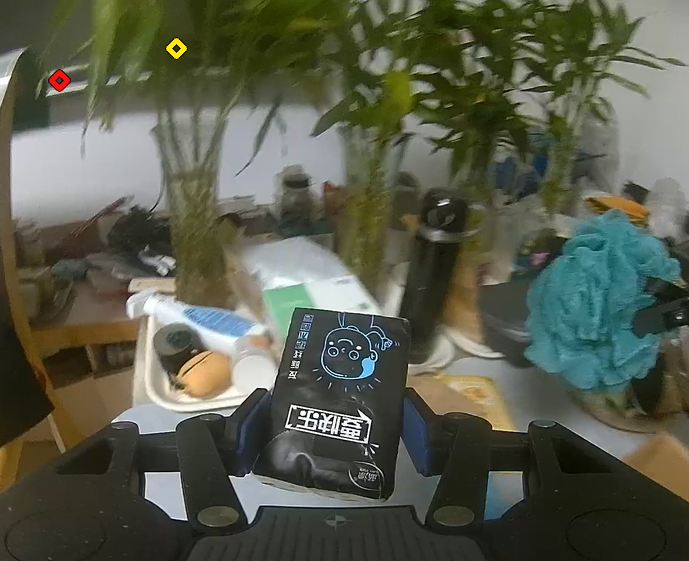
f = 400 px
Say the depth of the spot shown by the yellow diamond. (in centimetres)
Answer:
38.0
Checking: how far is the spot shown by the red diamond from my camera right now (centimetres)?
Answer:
69.1
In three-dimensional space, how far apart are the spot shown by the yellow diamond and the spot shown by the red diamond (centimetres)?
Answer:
62.3
